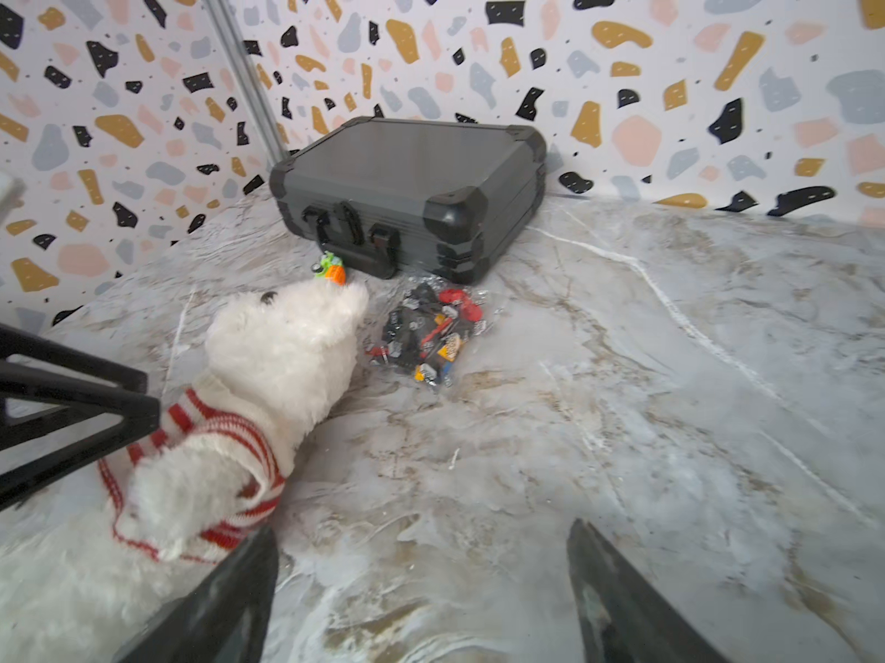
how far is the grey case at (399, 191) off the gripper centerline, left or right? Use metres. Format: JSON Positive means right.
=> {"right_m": -0.020}
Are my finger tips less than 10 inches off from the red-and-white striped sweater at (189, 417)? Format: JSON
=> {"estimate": true}
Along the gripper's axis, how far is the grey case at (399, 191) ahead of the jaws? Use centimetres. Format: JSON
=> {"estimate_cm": 35.9}
